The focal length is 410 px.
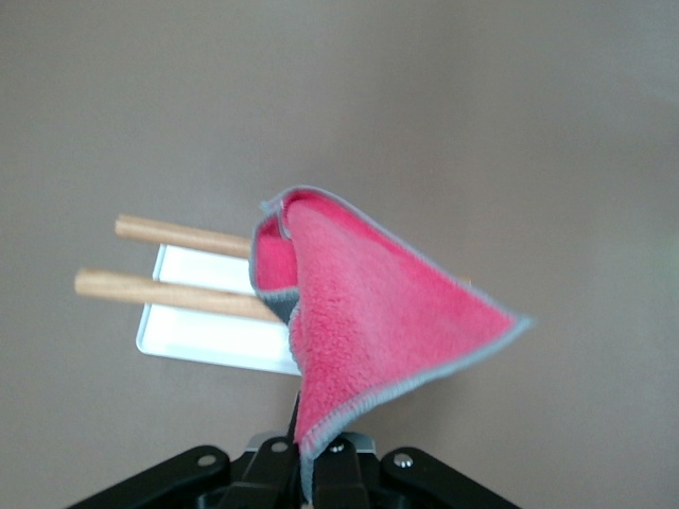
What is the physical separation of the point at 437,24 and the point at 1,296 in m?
0.504

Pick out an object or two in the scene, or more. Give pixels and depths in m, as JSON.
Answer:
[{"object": "towel", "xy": [360, 318], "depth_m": 0.156}, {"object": "rods", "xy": [159, 290], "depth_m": 0.226}]

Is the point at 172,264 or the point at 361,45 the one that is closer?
the point at 172,264

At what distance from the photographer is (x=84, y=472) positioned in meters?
0.307

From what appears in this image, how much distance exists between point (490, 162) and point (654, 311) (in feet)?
0.753

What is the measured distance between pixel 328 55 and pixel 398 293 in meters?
0.338

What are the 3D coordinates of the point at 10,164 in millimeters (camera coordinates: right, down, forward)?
(-287, -81, 352)

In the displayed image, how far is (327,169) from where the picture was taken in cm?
40.0

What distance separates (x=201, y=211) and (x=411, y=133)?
22.4 cm

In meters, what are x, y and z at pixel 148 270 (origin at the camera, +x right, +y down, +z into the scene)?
(-0.167, 0.010, 0.351)

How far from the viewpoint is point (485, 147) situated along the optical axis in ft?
1.435

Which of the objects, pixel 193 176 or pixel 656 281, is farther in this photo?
pixel 656 281

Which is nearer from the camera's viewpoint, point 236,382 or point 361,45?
point 236,382

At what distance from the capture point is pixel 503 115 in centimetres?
45.1

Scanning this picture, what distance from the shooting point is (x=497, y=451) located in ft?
1.190

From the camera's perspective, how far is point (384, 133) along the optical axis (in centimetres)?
42.1

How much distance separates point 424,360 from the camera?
0.155 meters

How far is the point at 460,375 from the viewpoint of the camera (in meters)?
0.374
